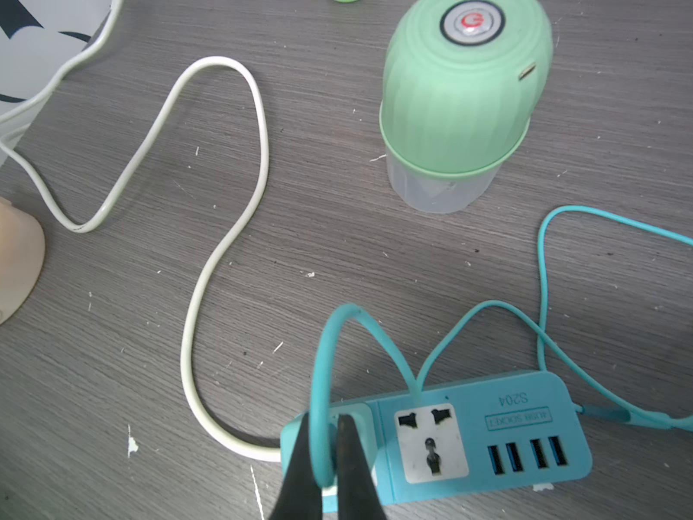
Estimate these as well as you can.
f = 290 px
In camera coordinates, the spot at 71,367 has a depth of 0.241m.
Of the spot at 451,411 and the spot at 360,443, the camera is closer to the spot at 360,443.
The spot at 263,269 sits 0.240m from the camera.
The spot at 584,138 has a depth from the camera of 0.230m.
The depth of the spot at 186,505 is 0.195m.
The distance of the spot at 584,138 from the spot at 186,505 is about 0.385m.
Measured from the camera, the spot at 539,232 is 0.211m away.
